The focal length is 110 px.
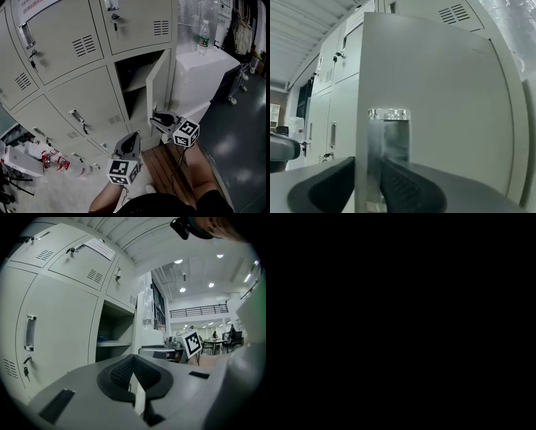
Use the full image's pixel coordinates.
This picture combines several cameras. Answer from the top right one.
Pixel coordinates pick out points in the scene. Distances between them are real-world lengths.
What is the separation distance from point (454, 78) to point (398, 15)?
11.2cm

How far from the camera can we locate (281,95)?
105.91 inches

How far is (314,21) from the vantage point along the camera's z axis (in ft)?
3.969

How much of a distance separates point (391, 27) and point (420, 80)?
80 mm

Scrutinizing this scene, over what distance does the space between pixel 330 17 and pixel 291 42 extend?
1.157 metres

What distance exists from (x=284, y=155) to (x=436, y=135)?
0.175 meters

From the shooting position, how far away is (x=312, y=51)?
6.050 feet

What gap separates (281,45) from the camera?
4.284 ft

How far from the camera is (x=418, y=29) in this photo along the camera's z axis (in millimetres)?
138

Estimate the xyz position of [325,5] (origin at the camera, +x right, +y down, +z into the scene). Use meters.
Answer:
(-1.026, -1.535, 1.030)

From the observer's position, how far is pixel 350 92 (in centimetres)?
37.1

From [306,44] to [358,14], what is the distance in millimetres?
2285

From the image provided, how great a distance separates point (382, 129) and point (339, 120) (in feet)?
1.122

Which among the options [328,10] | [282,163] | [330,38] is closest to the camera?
[282,163]

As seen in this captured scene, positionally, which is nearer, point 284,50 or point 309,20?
point 309,20

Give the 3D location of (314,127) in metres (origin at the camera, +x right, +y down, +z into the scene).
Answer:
(-0.471, 0.122, 0.478)

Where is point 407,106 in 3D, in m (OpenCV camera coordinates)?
(0.005, 0.000, 0.119)

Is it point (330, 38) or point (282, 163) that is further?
point (330, 38)

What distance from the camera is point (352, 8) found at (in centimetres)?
123.2

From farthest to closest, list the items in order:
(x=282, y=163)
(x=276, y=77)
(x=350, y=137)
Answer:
(x=276, y=77) → (x=350, y=137) → (x=282, y=163)

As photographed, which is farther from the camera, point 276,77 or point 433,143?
point 276,77

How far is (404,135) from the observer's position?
0.115 meters

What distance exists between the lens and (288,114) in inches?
101.64
